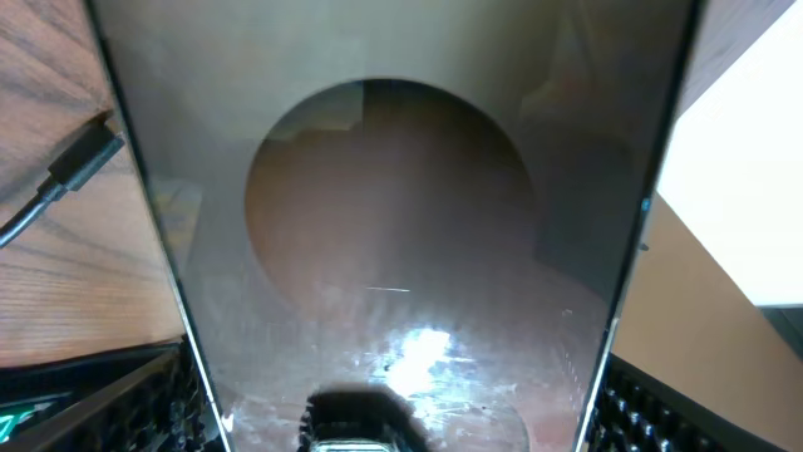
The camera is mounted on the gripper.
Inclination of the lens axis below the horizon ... 16 deg
